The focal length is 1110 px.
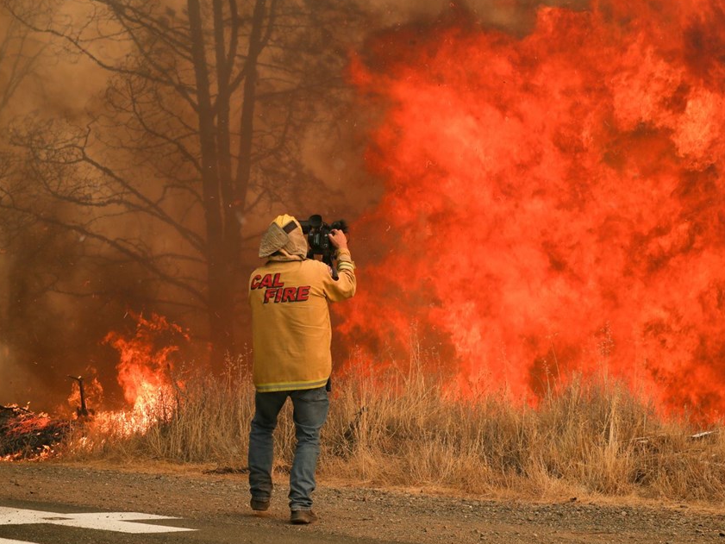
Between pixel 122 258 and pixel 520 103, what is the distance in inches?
272

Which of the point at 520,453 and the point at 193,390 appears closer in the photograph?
the point at 520,453

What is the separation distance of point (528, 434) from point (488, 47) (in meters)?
8.33

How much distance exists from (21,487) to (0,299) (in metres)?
9.09

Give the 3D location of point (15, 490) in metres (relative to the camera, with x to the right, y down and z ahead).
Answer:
(-3.01, 1.89, 9.53)

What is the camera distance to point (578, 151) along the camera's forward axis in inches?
690

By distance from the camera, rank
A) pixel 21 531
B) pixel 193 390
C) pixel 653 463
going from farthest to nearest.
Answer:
1. pixel 193 390
2. pixel 653 463
3. pixel 21 531

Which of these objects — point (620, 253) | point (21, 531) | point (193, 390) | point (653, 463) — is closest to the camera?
point (21, 531)

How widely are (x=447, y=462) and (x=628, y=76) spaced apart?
29.2 ft

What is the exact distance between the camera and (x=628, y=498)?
9787 millimetres

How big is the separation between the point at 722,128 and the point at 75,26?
1059 centimetres

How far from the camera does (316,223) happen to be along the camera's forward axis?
307 inches

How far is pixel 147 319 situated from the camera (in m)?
17.9

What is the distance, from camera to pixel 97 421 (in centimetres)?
1450

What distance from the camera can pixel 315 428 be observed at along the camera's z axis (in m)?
7.50

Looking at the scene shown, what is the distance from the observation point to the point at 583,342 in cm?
1714

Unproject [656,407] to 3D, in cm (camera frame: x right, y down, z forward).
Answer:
(304, 140, 1151)

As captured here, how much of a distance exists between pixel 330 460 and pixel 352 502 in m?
2.50

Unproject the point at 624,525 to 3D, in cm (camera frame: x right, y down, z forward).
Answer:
(197, 190, 834)

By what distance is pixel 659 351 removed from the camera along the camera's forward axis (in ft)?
55.7

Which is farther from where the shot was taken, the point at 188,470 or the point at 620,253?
the point at 620,253

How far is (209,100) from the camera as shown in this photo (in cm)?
1822

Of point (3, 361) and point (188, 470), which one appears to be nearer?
point (188, 470)
